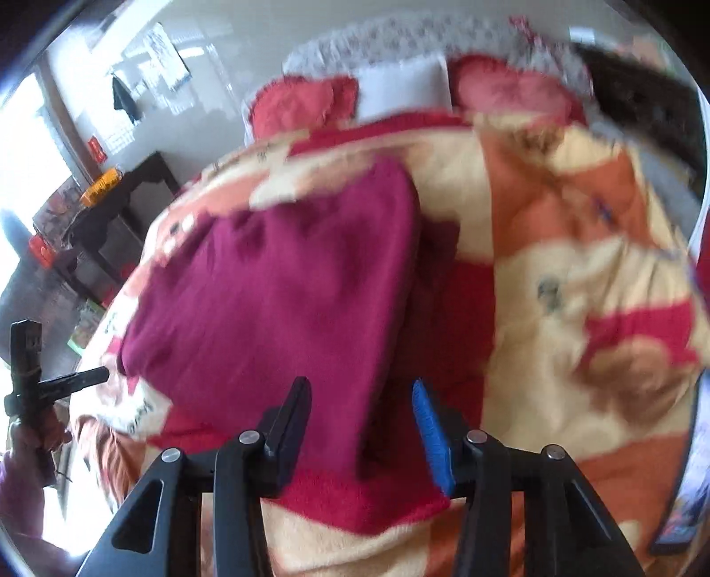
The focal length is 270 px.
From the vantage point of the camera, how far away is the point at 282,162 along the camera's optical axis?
39.4 cm

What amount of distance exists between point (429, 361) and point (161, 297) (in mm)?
322

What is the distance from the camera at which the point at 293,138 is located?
0.44 meters

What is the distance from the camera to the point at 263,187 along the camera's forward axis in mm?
356

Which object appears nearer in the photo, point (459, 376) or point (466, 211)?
point (459, 376)

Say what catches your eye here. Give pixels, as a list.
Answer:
- garment (284,284)

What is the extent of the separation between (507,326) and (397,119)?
437 mm

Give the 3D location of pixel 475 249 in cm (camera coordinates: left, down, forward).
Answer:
(-10.5, -5.8, 22.2)

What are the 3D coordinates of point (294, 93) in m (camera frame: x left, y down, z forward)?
(0.201, -0.708, 0.648)

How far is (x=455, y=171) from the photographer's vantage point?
257mm

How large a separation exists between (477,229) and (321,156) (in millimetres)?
254

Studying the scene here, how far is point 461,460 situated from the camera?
0.223 ft

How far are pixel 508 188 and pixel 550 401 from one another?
209 millimetres

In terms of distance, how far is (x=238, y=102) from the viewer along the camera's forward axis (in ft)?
3.36

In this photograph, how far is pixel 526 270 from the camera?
0.630 feet

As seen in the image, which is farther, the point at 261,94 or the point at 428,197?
the point at 261,94

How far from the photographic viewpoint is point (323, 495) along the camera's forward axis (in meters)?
0.14
